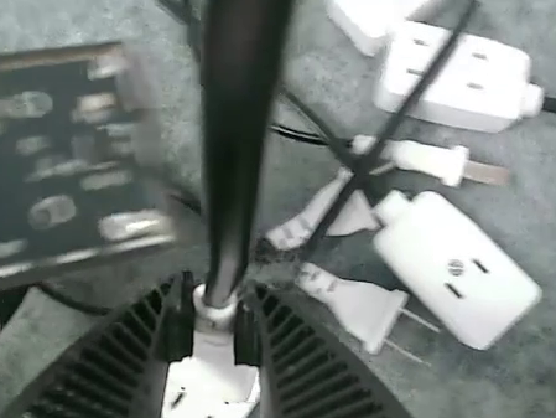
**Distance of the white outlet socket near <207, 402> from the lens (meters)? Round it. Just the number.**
0.18

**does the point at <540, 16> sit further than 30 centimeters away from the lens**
nope

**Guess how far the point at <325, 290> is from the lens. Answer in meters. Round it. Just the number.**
0.21

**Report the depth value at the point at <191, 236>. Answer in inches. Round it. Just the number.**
9

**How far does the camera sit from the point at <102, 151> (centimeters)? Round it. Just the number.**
10

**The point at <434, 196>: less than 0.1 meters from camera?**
nope

